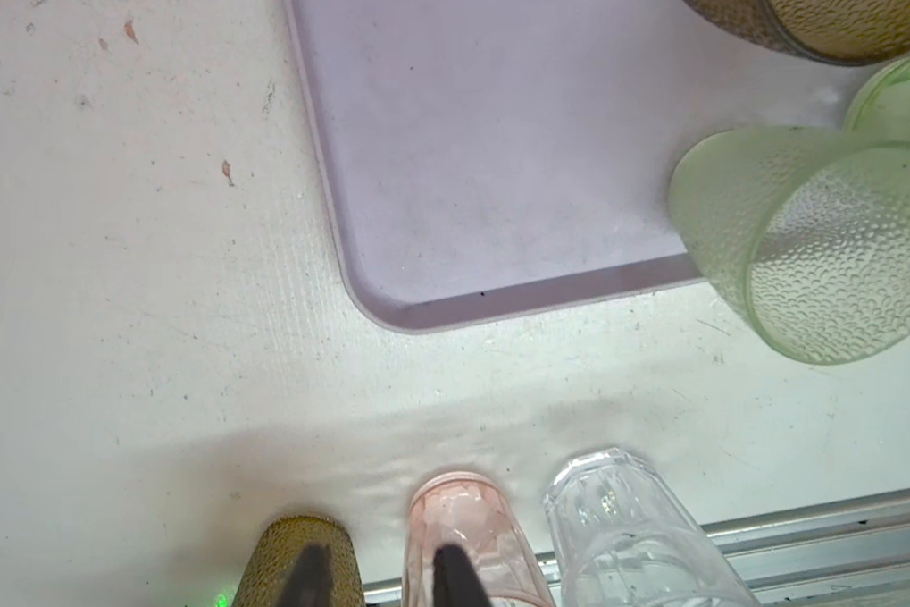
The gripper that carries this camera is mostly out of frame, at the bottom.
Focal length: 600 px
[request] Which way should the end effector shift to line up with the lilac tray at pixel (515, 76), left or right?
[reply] right
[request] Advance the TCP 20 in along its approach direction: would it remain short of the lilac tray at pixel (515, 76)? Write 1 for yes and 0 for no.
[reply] 0
